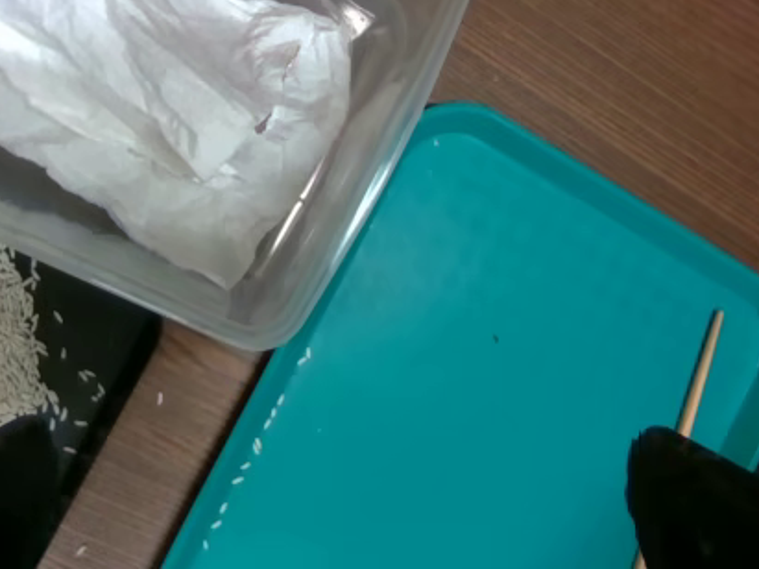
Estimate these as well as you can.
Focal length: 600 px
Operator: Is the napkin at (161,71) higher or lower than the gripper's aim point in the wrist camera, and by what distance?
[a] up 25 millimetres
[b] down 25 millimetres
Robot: [a]
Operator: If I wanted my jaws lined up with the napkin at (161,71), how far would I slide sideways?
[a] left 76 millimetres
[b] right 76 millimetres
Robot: [a]
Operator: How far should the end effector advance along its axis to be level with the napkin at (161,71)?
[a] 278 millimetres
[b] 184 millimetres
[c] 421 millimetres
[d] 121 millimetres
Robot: [b]
